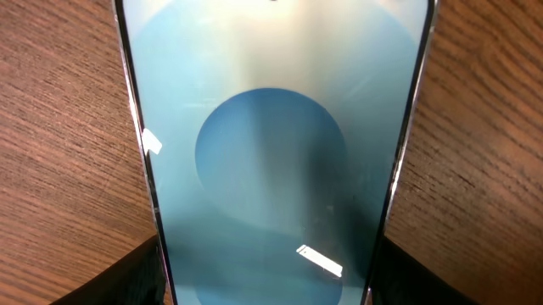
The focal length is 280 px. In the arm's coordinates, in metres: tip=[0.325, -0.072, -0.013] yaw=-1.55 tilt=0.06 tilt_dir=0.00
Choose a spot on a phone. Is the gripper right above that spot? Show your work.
Phone: at (272, 81)
Where the gripper would land: (269, 250)
Offset right in the picture ~ 0.001 m
Offset up in the picture ~ 0.057 m
Picture right, in the arm's axes = (cos(yaw), sin(yaw)) = (cos(-1.55), sin(-1.55)) = (0.021, -1.000)
Picture up, in the arm's axes = (-sin(yaw), cos(yaw)) = (1.000, 0.021)
Move = offset right * picture right + offset up * picture up = 0.001 * (0.021, -1.000) + 0.057 * (1.000, 0.021) = (0.057, 0.000) m
Target = tip + move = (0.325, -0.072) + (0.057, 0.000) = (0.382, -0.072) m
Distance to move = sqrt(0.057**2 + 0.000**2) = 0.057 m
Lined up (within 0.02 m)? 0.057 >= 0.02, so no
